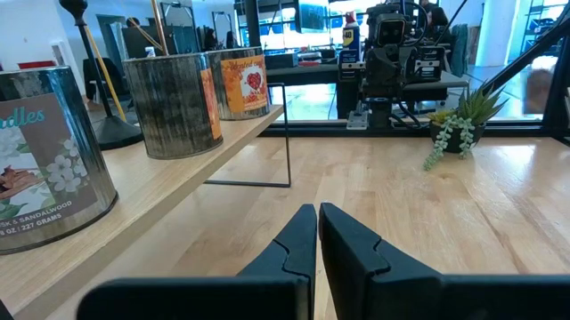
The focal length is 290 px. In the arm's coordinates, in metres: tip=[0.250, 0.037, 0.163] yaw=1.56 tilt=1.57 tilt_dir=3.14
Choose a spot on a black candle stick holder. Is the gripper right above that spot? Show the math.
Black candle stick holder: pixel (118, 133)
Going straight down, the gripper lands: below the picture
Error right in the picture ~ -0.202 m
Error up in the picture ~ 0.215 m
Picture right, in the arm's axes = (cos(yaw), sin(yaw)) = (cos(1.56), sin(1.56)) = (0.011, 1.000)
Picture up, in the arm's axes = (-sin(yaw), cos(yaw)) = (-1.000, 0.011)
Move = error right * picture right + error up * picture up = -0.202 * (0.011, 1.000) + 0.215 * (-1.000, 0.011) = (-0.217, -0.200) m
New position = tip + move = (0.250, 0.037) + (-0.217, -0.200) = (0.033, -0.163) m
Length of the move = sqrt((-0.217)**2 + (-0.200)**2) = 0.295 m
Lined up (within 0.02 m)? 0.295 >= 0.02, so no
